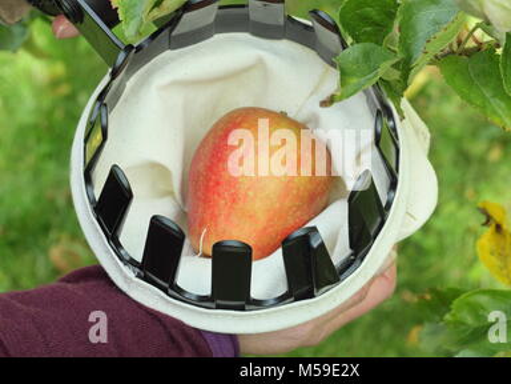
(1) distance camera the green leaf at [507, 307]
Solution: ~62.1 centimetres
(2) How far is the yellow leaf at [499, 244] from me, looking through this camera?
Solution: ~71.0 centimetres
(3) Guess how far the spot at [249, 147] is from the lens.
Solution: ~67.8 centimetres
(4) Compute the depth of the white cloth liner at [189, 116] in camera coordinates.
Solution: ~70.3 centimetres
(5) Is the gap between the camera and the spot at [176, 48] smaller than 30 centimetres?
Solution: no
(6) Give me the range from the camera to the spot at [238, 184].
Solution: ~67.3 centimetres
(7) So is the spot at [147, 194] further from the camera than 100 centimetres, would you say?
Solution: no
